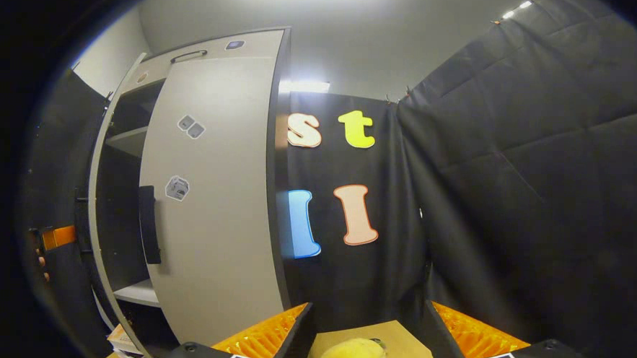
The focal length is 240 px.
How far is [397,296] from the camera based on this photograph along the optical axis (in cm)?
92.2

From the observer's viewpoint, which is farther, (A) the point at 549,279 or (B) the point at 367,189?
(B) the point at 367,189

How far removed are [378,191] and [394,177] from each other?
5.06 inches

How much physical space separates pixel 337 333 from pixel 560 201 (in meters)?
1.029

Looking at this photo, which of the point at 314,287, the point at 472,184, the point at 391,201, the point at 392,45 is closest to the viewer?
the point at 472,184

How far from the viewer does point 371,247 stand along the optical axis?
0.991 metres

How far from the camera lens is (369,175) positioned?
1.116 metres

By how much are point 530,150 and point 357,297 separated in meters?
0.977

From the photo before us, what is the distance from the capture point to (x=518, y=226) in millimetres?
500

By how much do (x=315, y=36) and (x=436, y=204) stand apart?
1.810 metres

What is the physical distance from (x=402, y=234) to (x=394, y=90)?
3.630 feet

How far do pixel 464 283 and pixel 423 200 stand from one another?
48.6 cm

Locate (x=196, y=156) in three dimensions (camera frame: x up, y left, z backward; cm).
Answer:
(5.5, 23.4, -39.6)

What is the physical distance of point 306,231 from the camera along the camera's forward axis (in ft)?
2.978

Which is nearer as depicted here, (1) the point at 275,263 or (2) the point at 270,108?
(1) the point at 275,263

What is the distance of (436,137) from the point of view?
950 mm

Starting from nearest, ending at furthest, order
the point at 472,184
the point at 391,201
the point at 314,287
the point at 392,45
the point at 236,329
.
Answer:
the point at 236,329 < the point at 472,184 < the point at 314,287 < the point at 391,201 < the point at 392,45

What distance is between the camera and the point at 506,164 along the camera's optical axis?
564 millimetres

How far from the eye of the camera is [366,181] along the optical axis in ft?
3.608

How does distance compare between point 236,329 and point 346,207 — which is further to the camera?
point 346,207

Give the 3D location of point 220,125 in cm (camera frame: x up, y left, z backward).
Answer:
(12.0, 19.4, -41.4)

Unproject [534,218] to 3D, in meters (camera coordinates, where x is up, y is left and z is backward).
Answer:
(-0.109, -0.622, -0.445)

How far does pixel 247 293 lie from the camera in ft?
1.181
